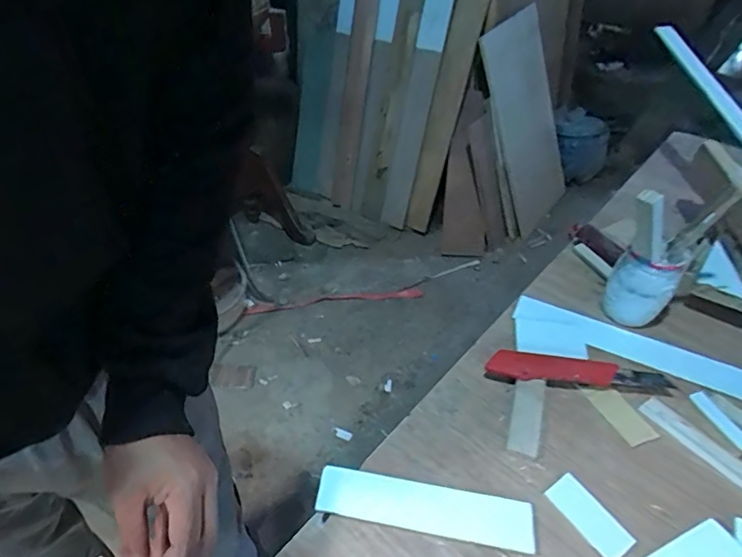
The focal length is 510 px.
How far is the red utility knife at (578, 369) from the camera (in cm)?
54.0
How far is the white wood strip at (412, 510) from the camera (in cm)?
45.3
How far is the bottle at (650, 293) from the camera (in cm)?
58.7
